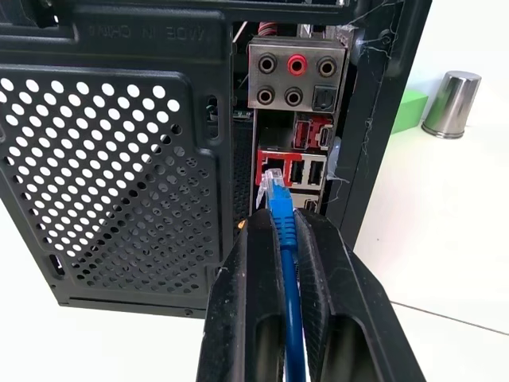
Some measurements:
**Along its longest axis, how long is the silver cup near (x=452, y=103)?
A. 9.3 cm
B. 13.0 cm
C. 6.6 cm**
A.

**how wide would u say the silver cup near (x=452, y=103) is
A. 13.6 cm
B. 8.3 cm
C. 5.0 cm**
C.

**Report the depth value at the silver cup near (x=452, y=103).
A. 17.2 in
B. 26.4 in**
A.

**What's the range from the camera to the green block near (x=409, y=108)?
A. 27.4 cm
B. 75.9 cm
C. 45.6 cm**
C.

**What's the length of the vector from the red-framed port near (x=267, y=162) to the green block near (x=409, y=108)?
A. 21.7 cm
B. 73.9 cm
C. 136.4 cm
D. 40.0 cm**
D.

